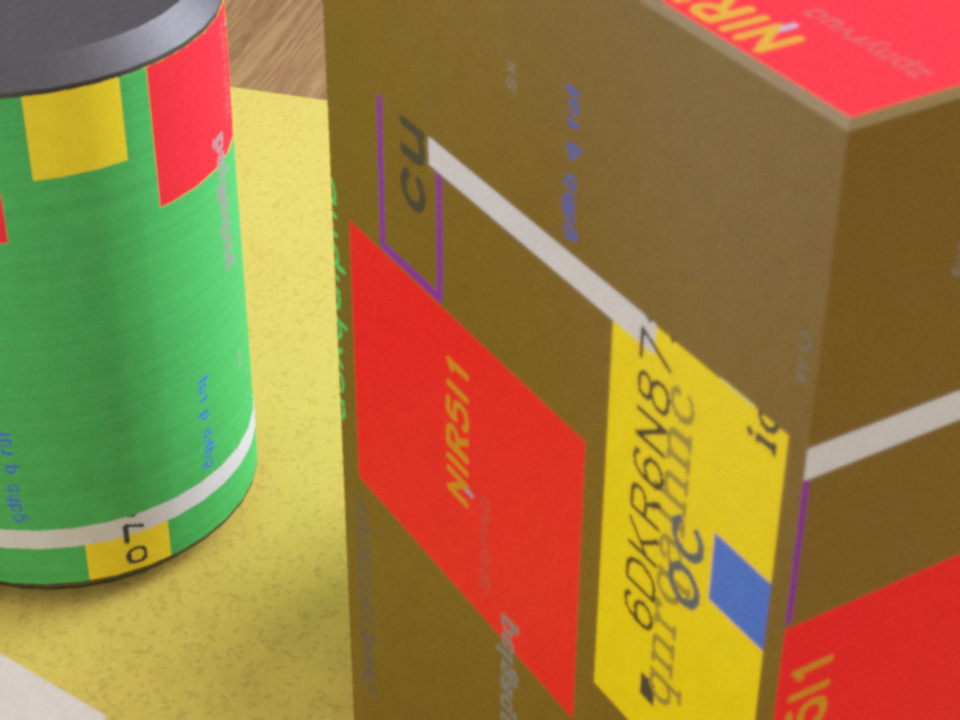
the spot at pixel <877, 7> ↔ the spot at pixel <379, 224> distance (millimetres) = 88
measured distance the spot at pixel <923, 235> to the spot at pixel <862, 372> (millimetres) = 14
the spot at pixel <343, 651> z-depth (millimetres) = 354
